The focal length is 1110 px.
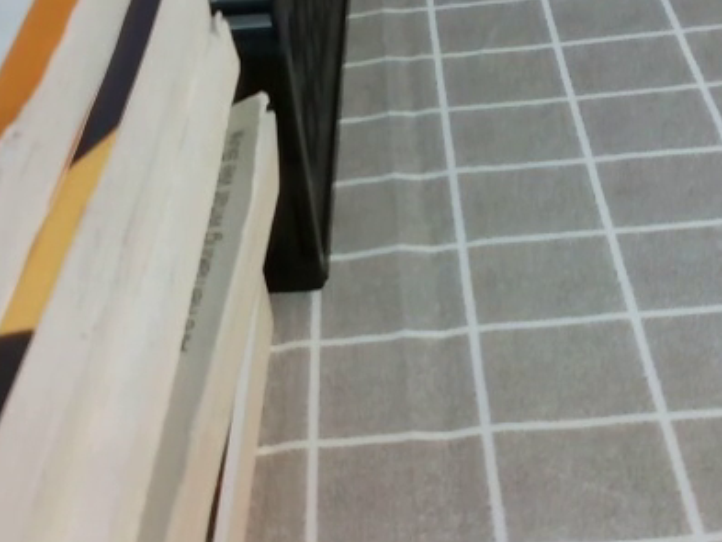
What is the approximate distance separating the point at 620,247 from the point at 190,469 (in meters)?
0.197

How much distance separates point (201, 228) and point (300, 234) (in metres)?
0.098

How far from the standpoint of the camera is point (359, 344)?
338 mm

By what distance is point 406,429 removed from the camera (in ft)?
1.025

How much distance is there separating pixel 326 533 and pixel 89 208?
134 millimetres

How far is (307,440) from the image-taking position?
0.313 m

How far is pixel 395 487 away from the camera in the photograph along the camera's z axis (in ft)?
0.978

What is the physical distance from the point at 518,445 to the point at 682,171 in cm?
13.3

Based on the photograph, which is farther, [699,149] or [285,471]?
[699,149]

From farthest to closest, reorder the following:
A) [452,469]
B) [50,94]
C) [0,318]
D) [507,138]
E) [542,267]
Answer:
[507,138] → [542,267] → [452,469] → [50,94] → [0,318]

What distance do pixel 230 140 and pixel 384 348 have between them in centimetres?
9.6

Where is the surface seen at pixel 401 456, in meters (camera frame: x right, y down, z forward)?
(0.011, 0.051, 0.305)

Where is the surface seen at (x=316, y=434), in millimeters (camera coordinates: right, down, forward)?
(-12, 46, 314)

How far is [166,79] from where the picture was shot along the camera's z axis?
9.11 inches

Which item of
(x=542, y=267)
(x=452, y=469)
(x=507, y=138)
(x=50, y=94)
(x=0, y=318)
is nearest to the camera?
(x=0, y=318)

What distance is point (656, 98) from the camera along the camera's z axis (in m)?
0.417

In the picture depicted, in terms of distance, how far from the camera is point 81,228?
18.4 cm

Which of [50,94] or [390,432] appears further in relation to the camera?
[390,432]

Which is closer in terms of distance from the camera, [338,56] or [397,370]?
[397,370]

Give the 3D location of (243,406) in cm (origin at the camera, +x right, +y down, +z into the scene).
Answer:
(-3.0, 3.5, 28.8)

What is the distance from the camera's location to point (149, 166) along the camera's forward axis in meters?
0.218

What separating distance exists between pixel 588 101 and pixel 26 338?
299 mm

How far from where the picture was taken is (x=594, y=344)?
0.329 metres
